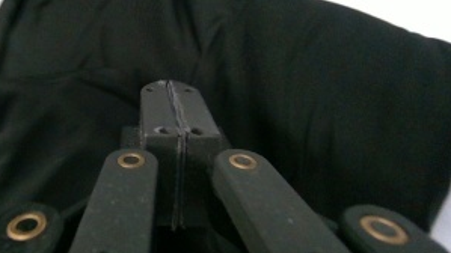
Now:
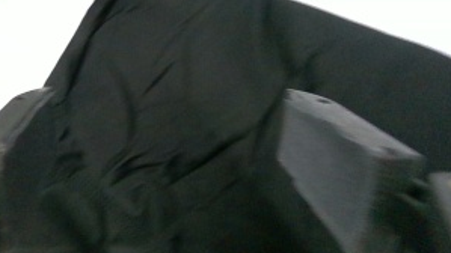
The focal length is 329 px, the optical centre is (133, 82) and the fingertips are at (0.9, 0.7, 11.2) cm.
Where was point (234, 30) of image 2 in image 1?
[145, 9]
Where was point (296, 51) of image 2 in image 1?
[207, 21]
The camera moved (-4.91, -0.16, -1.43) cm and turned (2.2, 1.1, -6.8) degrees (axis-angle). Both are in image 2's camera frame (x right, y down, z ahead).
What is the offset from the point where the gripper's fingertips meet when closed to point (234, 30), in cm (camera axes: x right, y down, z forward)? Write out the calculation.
Match in image 1: (145, 9)
Lens distortion: small
With the camera's turn undone = (145, 9) rotated by (-2.2, -1.1, 6.8) degrees = (146, 24)
Parallax in x = 146 − 234 = -88 px
Pixels from centre = 146 − 133 = 13 px
Depth = (focal length × move right − pixels from centre × move ahead) / parallax = (329 × (-4.91) − 13 × (-1.43)) / (-88) = (-1615.39 − (-18.59)) / (-88) = -1596.8 / (-88) = 18.1 cm
Right of the camera = (x − centre x) × depth / focal length = (234 − 133) × 18.1 / 329 = 5.6 cm
Down from the camera = (y − centre y) × depth / focal length = (30 − 82) × 18.1 / 329 = -2.9 cm
Offset = (right, down, depth) − fingertips = (5.6, -2.9, 18.1) − (0.9, 0.7, 11.2) = (4.7, -3.6, 6.9) cm
If I closed now, would that point be between the fingertips? no
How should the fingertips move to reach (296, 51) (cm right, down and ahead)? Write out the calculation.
Match in image 1: (207, 21)
Lens distortion: small
With the camera's turn undone = (207, 21) rotated by (-2.2, -1.1, 6.8) degrees = (206, 43)
Parallax in x = 206 − 296 = -90 px
Pixels from centre = 206 − 133 = 73 px
Depth = (focal length × move right − pixels from centre × move ahead) / parallax = (329 × (-4.91) − 73 × (-1.43)) / (-90) = (-1615.39 − (-104.39)) / (-90) = -1511 / (-90) = 16.8 cm
Right of the camera = (x − centre x) × depth / focal length = (296 − 133) × 16.8 / 329 = 8.3 cm
Down from the camera = (y − centre y) × depth / focal length = (51 − 82) × 16.8 / 329 = -1.6 cm
Offset = (right, down, depth) − fingertips = (8.3, -1.6, 16.8) − (0.9, 0.7, 11.2) = (7.4, -2.3, 5.6) cm
If I closed now, would that point be between the fingertips? no
